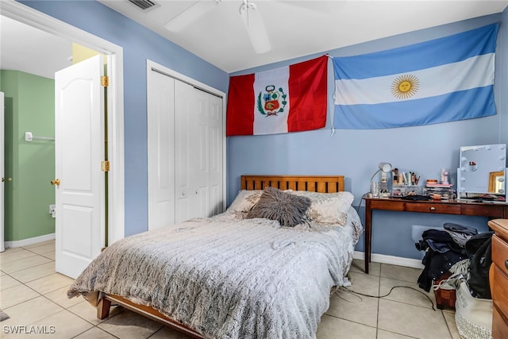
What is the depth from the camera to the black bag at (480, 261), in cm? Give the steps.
Edges: (480, 233), (478, 298)
Physical span across the view ≈ 38.0 cm
Apparent span = sqrt((480 - 478)^2 + (298 - 233)^2) = 65 px
Focal length ≈ 260 px
Depth = focal length * physical span / apparent span = 260 * 38.0 / 65 = 152.0 cm
